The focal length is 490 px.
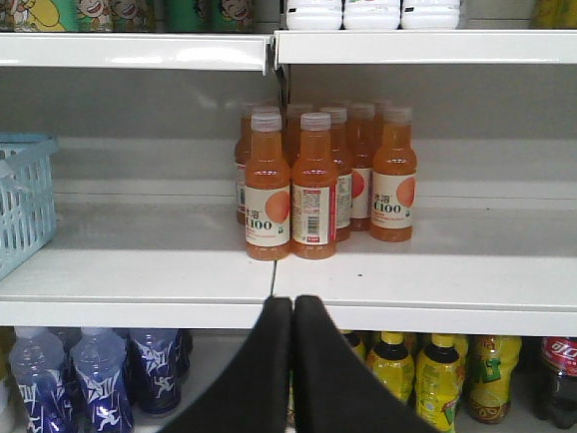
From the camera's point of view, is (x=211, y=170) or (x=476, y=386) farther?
(x=211, y=170)

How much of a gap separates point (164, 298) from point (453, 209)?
1.752 feet

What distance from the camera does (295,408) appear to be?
0.347 feet

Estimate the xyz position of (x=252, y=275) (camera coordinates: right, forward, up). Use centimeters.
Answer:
(-4.8, 64.1, -7.7)

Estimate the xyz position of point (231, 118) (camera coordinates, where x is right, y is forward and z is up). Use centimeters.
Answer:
(-10.0, 85.4, 17.1)

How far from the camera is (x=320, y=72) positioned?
82.4cm

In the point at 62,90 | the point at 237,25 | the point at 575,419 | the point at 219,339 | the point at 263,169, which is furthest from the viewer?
the point at 219,339

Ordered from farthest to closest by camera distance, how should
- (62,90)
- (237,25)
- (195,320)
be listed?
(62,90) → (237,25) → (195,320)

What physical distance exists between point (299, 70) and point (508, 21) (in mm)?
336

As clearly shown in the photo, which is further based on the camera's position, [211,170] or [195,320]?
[211,170]

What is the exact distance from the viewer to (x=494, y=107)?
32.50 inches

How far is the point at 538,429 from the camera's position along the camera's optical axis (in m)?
0.780

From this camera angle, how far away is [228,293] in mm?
598

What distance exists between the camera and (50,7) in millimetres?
507

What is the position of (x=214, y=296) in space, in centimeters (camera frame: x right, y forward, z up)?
(-8.9, 59.1, -9.6)

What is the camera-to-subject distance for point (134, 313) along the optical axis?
0.583 metres

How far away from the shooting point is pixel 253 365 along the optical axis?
0.278ft

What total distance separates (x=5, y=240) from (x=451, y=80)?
27.55 inches

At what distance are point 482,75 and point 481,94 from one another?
0.101 ft

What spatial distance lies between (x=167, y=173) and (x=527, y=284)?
23.73 inches

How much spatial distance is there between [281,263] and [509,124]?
0.471m

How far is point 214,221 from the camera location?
0.813 metres

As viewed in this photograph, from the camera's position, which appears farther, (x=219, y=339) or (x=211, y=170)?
(x=219, y=339)
